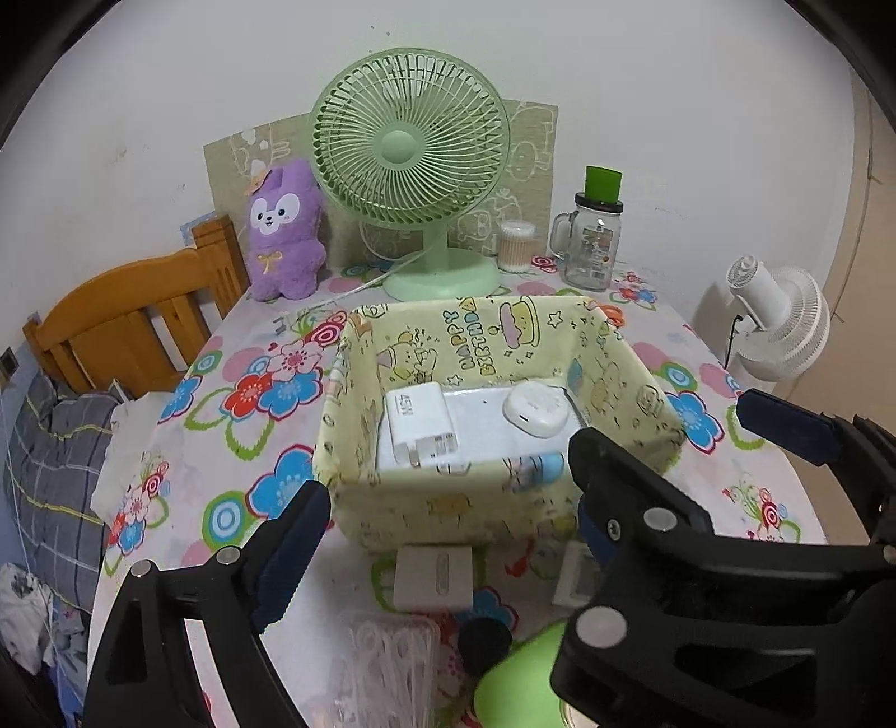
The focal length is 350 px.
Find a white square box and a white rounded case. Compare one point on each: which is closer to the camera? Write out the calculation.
White square box: at (434, 577), depth ~ 17.7 cm
White rounded case: at (535, 412), depth ~ 26.7 cm
Compare the depths: 17.7 < 26.7
Answer: white square box
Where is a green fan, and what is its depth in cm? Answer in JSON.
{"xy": [409, 168], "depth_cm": 28.8}
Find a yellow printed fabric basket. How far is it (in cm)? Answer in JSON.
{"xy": [488, 504], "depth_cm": 16.0}
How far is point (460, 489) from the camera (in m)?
0.146
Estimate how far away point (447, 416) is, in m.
0.258
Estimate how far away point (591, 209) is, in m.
0.397
